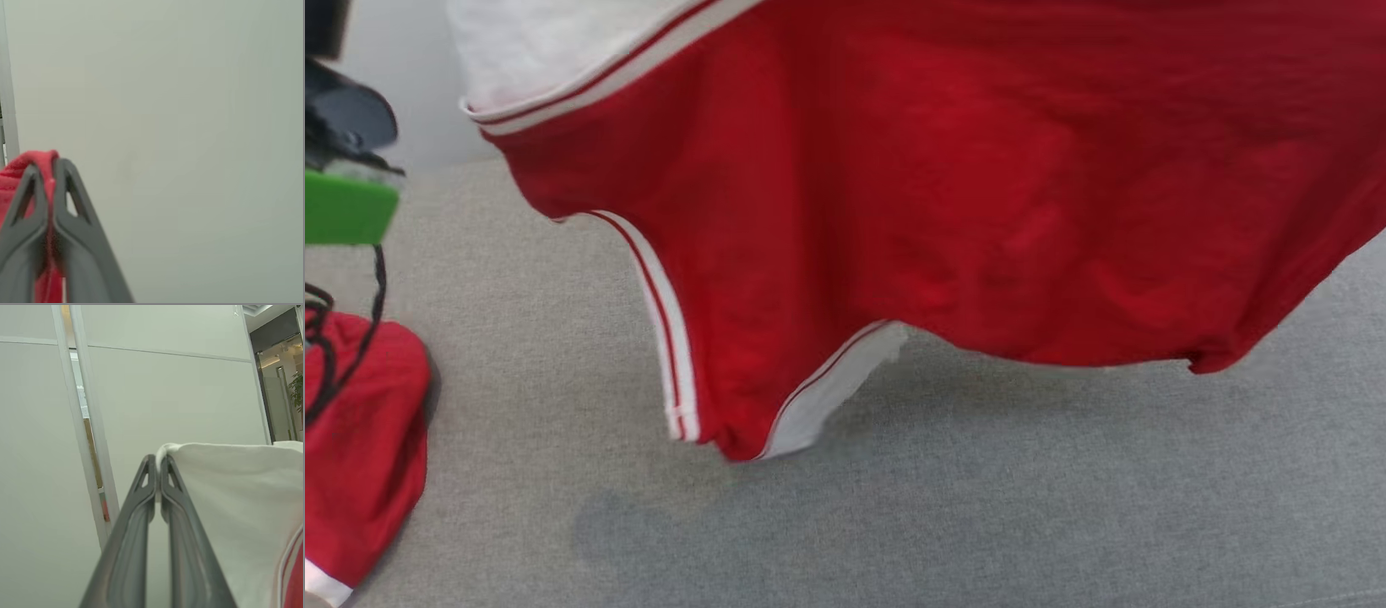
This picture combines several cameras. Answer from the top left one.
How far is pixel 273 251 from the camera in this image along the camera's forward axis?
759 mm

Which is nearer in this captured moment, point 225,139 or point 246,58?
point 246,58

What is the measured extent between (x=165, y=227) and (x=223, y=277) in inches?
5.64

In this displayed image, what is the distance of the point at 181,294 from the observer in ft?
2.52

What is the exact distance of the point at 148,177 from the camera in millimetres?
724

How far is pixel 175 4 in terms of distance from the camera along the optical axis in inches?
23.02

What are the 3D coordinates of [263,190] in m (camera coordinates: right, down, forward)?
(0.192, 0.070, 0.739)

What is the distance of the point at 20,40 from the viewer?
1.968 ft

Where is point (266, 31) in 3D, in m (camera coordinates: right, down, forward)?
(0.164, -0.178, 0.597)

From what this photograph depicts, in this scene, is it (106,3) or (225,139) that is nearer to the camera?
(106,3)

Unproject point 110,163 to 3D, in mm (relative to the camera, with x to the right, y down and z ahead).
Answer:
(-77, 25, 715)

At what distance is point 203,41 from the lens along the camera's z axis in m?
0.60

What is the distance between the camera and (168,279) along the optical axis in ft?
2.49

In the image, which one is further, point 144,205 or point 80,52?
point 144,205

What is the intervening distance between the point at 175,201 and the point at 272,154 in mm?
182

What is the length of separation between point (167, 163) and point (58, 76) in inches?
10.45

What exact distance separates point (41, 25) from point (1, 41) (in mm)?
77

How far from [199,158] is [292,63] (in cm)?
21.5

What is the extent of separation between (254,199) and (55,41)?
459 millimetres

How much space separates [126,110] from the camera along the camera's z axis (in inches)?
24.92

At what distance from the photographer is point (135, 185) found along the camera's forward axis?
0.72 metres
